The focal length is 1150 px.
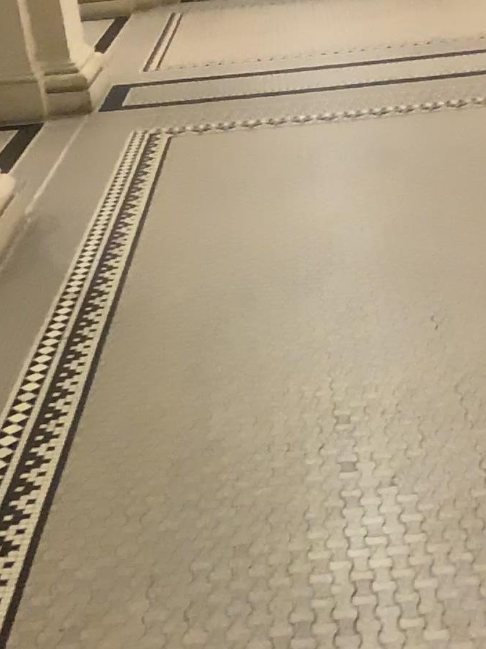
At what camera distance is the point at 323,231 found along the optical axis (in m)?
4.15

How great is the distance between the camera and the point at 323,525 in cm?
238

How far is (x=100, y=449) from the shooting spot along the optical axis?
278 cm

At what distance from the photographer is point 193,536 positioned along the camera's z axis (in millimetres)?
2393

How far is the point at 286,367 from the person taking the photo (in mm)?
3109

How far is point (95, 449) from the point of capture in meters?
2.79

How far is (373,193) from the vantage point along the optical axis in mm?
4527

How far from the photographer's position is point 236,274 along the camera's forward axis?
3803 mm

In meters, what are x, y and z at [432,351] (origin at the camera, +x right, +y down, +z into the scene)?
(0.51, 0.07, 3.12)

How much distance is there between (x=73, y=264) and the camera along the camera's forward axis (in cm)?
407
